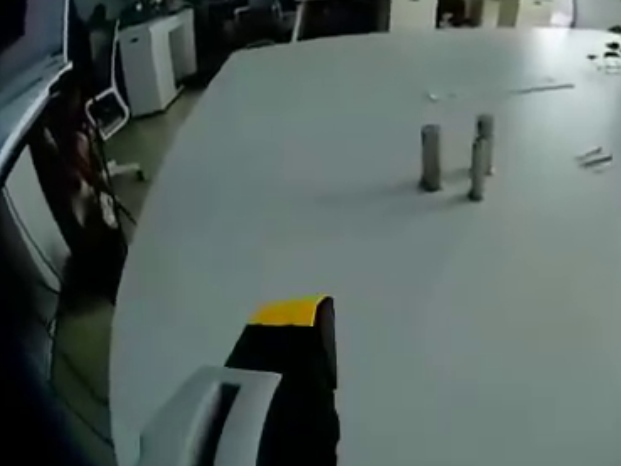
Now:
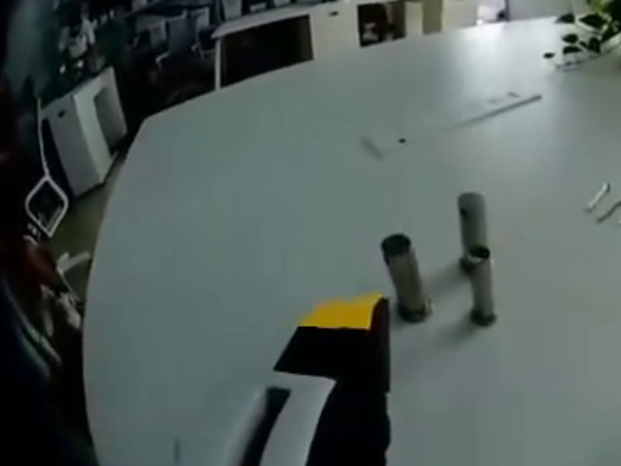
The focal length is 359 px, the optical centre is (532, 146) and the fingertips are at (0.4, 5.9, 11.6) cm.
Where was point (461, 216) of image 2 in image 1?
[478, 127]
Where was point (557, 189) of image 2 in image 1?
[561, 144]
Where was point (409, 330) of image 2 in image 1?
[420, 196]
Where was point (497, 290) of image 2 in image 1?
[488, 185]
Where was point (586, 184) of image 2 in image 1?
[584, 144]
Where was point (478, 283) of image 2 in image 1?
[475, 164]
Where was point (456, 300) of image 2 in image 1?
[461, 184]
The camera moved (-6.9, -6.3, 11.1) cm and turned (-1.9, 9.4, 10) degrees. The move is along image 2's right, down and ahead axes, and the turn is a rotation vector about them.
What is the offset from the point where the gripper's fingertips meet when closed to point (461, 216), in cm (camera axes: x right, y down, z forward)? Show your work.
Match in image 1: (478, 127)
Lens distortion: small
With the camera's turn undone = (478, 127) rotated by (1.9, -9.4, -10) degrees = (412, 129)
Shift in y = 129 - 216 = -87 px
Pixels from centre = 129 - 146 = -17 px
Depth = (focal length · move down - pixels from centre · move ahead) / shift = (359 · (-6.3) - (-17) · 11.1) / (-87) = (-2261.7 - (-188.7)) / (-87) = -2073 / (-87) = 23.8 cm
Right of the camera ≈ -4.8 cm
Down from the camera ≈ 4.8 cm
From the fingertips = (right, down, depth) - fingertips = (-4.8, 4.8, 23.8) - (0.4, 5.9, 11.6) = (-5.2, -1.1, 12.2) cm
Would the fingertips close on that exact spot? no
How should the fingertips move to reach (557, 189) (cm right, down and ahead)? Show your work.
Match in image 1: (561, 144)
Lens distortion: small
With the camera's turn undone = (561, 144) rotated by (1.9, -9.4, -10) degrees = (500, 132)
Shift in x = 500 - 557 = -57 px
Pixels from centre = 500 - 532 = -32 px
Depth = (focal length · move right - pixels from centre · move ahead) / shift = (359 · (-6.9) - (-32) · 11.1) / (-57) = (-2477.1 - (-355.2)) / (-57) = -2121.9 / (-57) = 37.2 cm
Right of the camera = (x - centre x) · depth / focal length = (557 - 532) · 37.2 / 359 = 2.6 cm
Down from the camera = (y - centre y) · depth / focal length = (189 - 146) · 37.2 / 359 = 4.5 cm
From the fingertips = (right, down, depth) - fingertips = (2.6, 4.5, 37.2) - (0.4, 5.9, 11.6) = (2.2, -1.4, 25.6) cm
Would the fingertips close on that exact spot? no
